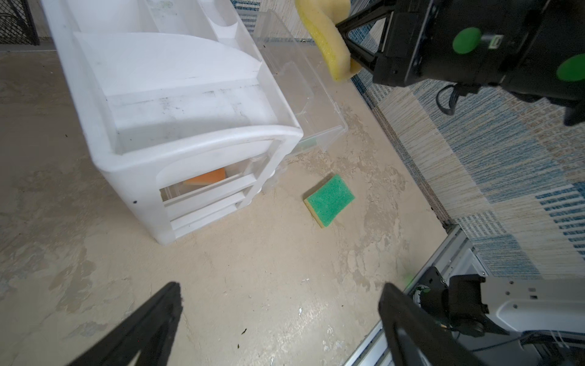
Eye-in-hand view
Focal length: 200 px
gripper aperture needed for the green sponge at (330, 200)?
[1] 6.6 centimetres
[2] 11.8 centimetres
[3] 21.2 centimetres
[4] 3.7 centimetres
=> [1] 6.6 centimetres
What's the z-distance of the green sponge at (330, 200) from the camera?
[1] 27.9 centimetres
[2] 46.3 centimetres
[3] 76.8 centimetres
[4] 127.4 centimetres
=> [2] 46.3 centimetres
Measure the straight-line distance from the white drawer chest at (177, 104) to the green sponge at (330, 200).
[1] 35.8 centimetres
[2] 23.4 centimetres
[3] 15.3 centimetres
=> [1] 35.8 centimetres
